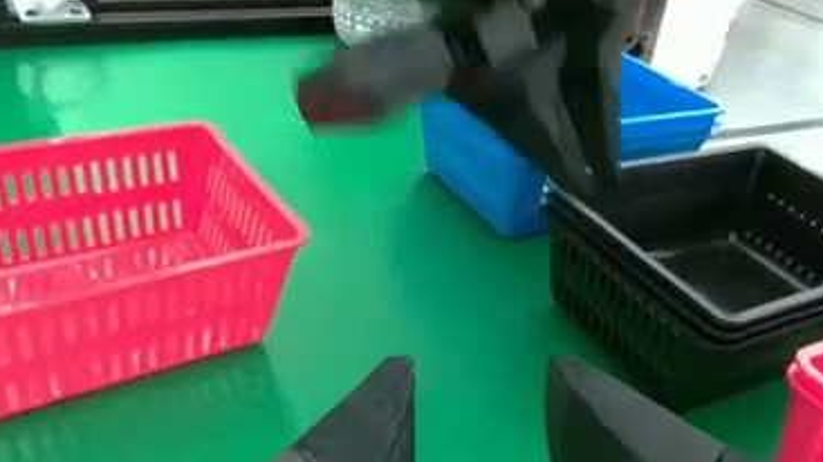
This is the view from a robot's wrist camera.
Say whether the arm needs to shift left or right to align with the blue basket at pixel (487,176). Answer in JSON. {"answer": "right"}
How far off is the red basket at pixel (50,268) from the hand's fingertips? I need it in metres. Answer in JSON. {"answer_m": 0.273}
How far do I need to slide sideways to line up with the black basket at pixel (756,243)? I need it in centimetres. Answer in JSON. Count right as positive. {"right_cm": 18.0}
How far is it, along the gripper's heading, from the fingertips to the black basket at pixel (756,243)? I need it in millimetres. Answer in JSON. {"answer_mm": 280}
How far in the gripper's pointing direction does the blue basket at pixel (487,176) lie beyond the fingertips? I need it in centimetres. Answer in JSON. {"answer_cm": 28.4}
